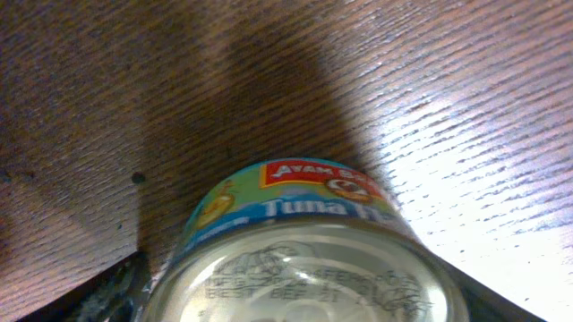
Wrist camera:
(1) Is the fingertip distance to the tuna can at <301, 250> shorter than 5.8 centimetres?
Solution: yes
